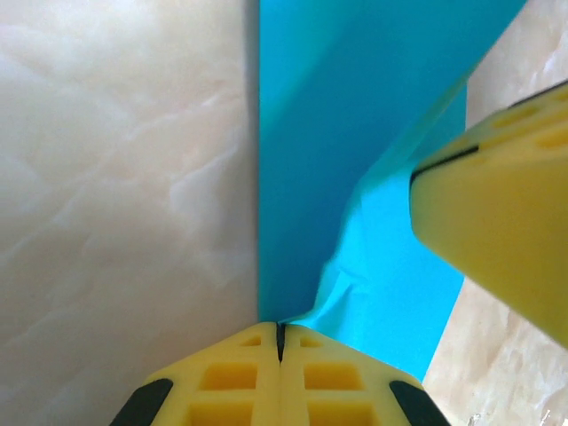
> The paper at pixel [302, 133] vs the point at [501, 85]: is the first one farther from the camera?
no
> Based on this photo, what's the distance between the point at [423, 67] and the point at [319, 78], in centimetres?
5 cm
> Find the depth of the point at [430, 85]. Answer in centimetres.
12 cm
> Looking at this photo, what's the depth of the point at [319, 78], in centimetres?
10 cm
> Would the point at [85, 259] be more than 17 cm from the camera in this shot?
no
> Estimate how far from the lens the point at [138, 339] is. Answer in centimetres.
8 cm
